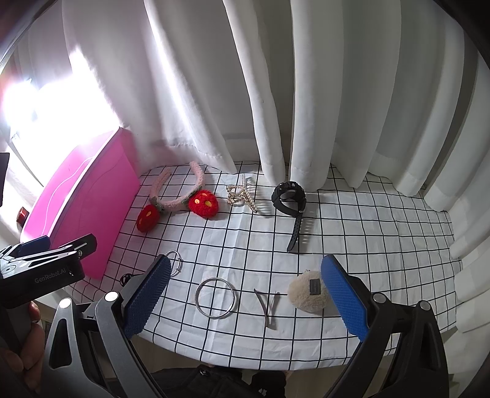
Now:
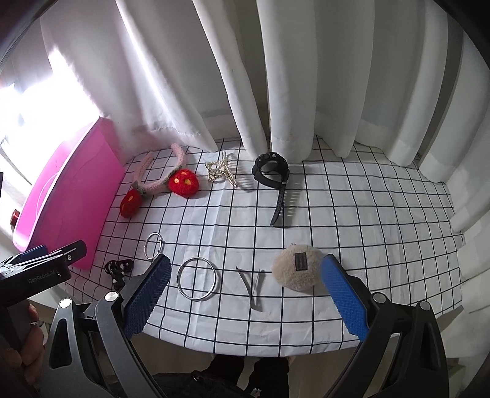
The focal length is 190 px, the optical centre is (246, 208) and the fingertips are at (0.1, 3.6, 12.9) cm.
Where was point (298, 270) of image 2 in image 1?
[312, 295]
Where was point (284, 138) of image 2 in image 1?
[304, 169]
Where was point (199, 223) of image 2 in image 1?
[218, 244]
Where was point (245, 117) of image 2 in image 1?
[269, 147]
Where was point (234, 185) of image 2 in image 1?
[253, 210]
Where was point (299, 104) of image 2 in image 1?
[322, 139]
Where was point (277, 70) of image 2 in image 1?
[305, 106]
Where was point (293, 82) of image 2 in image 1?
[319, 119]
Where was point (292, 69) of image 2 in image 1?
[319, 106]
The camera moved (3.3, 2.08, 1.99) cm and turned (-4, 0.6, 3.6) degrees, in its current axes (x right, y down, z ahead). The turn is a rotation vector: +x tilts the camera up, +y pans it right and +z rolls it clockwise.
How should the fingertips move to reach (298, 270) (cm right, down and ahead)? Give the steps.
Match in image 1: (312, 295)
Lens distortion: too large to triangulate
Depth by eye ≈ 23.7 cm
Right of the camera ≈ 7.0 cm
Down from the camera ≈ 8.4 cm
From the fingertips = (right, down, depth) - fingertips = (7.0, 8.4, 23.7) - (0.1, 3.6, 12.9) = (6.9, 4.8, 10.8) cm
Would the fingertips close on that exact spot? no
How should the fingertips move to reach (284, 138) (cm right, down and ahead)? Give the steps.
Match in image 1: (304, 169)
Lens distortion: small
Corrected for the turn = (304, 169) rotated by (4, -0.6, -3.6) degrees = (300, 152)
Parallax in x = 300 - 284 = 16 px
Pixels from centre = 300 - 246 = 54 px
Depth = (focal length · move right - pixels from centre · move ahead) / parallax = (190 · 3.3 - 54 · 1.99) / 16 = (627 - 107.46) / 16 = 519.54 / 16 = 32.5 cm
Right of the camera ≈ 7.1 cm
Down from the camera ≈ -12.8 cm
From the fingertips = (right, down, depth) - fingertips = (7.1, -12.8, 32.5) - (0.1, 3.6, 12.9) = (7.0, -16.4, 19.6) cm
Would the fingertips close on that exact spot? no
